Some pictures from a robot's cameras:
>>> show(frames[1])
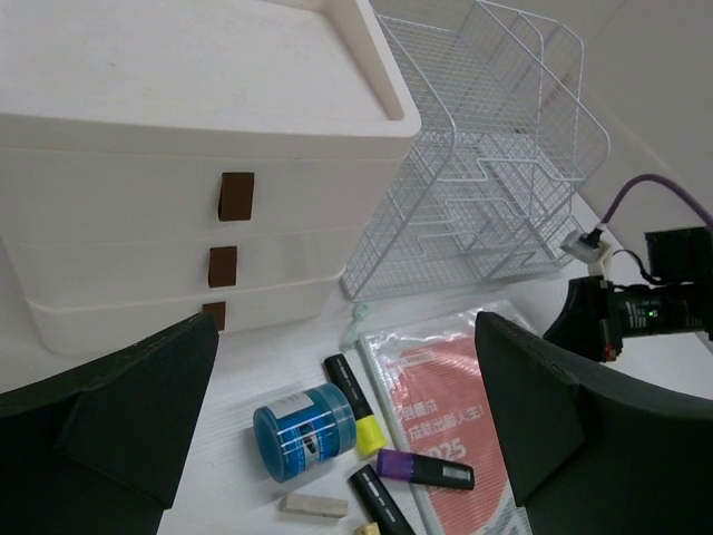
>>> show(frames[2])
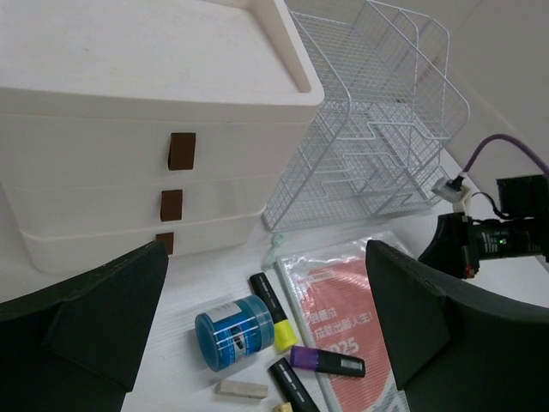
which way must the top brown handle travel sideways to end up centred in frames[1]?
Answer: right
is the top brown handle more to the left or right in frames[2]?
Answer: left
